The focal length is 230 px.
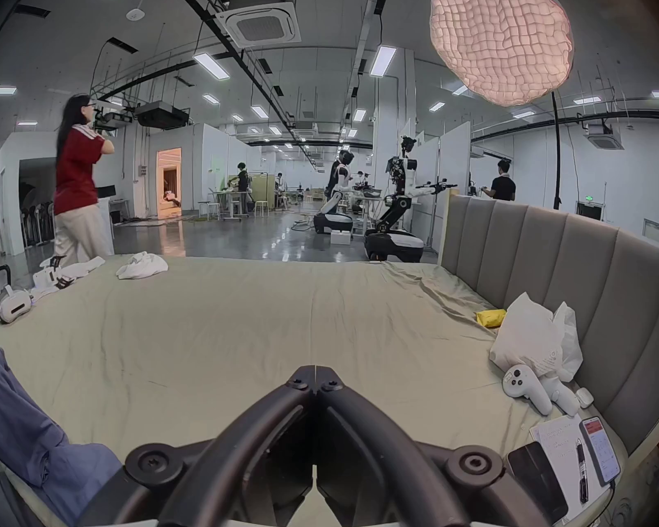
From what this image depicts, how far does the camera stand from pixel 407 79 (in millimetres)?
4683

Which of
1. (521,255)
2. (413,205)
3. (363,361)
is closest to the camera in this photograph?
(363,361)

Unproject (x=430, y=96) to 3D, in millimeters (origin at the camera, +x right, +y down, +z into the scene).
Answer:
(3022, -4880, 5290)

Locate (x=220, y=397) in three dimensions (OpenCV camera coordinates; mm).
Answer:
(-179, 222, 317)

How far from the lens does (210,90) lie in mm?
5154

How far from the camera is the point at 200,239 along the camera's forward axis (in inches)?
145.99

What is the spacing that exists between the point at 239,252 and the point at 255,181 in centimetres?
395.2

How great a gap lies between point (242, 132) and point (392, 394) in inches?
312.24

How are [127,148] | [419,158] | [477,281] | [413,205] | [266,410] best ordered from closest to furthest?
[266,410] < [477,281] < [419,158] < [413,205] < [127,148]

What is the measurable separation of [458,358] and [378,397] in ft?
0.72

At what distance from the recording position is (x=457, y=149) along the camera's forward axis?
2.37 meters

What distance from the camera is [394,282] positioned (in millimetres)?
857

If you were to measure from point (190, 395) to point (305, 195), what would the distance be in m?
6.67

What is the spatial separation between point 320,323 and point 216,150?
732.6cm

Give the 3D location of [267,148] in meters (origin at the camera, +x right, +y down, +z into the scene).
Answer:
(-1.820, -3.475, 6.315)

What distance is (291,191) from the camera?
6559 millimetres

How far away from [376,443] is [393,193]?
3.06 m

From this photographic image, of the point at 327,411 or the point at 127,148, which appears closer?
the point at 327,411

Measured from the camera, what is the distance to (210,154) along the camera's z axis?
5.83 meters

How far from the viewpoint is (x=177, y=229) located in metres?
4.42

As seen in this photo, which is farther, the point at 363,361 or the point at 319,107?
the point at 319,107

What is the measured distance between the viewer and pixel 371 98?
547.6cm

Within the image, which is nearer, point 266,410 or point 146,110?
point 266,410
